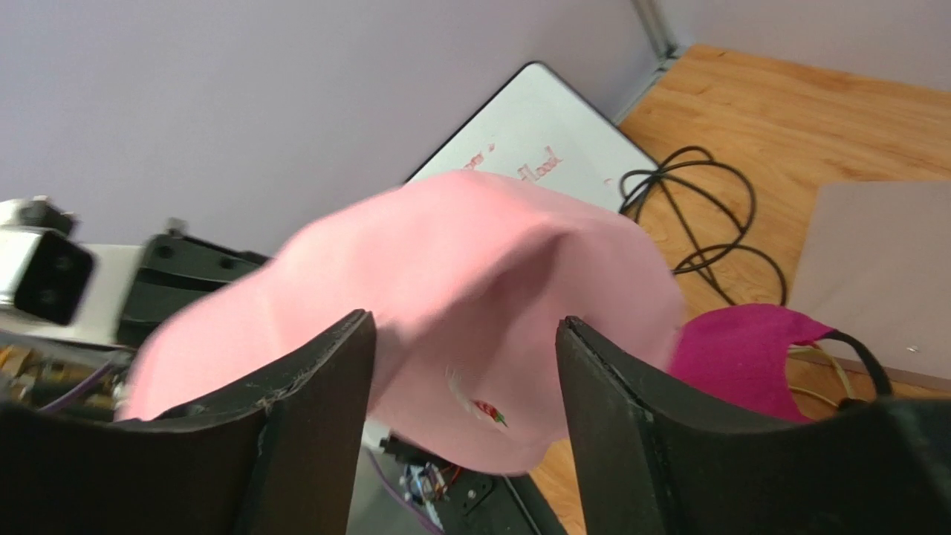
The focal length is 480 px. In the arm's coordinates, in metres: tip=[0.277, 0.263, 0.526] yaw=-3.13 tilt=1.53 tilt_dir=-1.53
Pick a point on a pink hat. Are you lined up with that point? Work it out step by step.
Pink hat: pixel (470, 255)
Spot straight below the gripper: (467, 320)
Offset right in the image ≈ 0.010 m
Offset up in the image ≈ 0.014 m
Image right, in the arm's axes = (cos(yaw), sin(yaw)) = (cos(-3.13), sin(-3.13)) = (-1.000, -0.012)
Image up, in the arm's axes = (-sin(yaw), cos(yaw)) = (0.012, -1.000)
Move = offset right * image right + offset up * image up = 0.010 * (-1.000, -0.012) + 0.014 * (0.012, -1.000) = (-0.010, -0.014) m
New position = tip + move = (0.277, 0.263) + (-0.010, -0.014) = (0.267, 0.249) m
Length of the move = sqrt((-0.010)^2 + (-0.014)^2) = 0.017 m
Lined up (within 0.02 m)? 0.017 < 0.02, so yes
